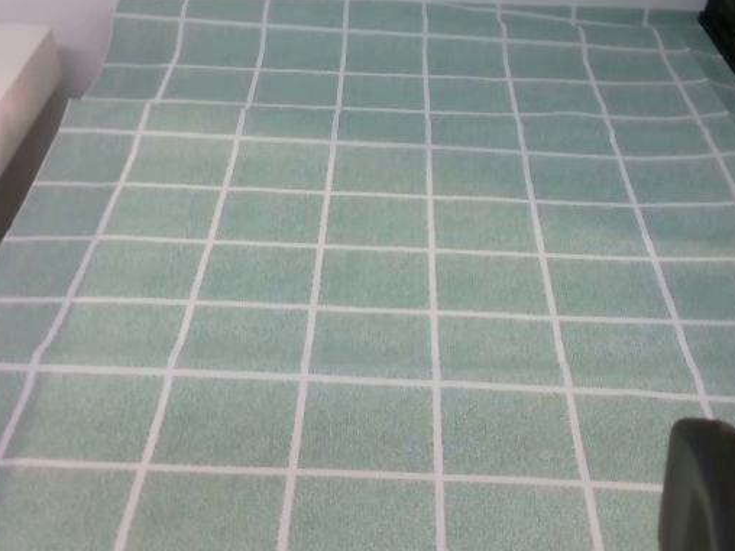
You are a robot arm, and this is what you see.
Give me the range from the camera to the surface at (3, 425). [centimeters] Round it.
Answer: About 31 cm
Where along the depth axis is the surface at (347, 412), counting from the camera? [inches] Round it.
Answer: About 13 in
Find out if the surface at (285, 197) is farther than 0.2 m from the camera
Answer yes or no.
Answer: Yes
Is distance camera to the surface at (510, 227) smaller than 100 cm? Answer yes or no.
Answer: Yes
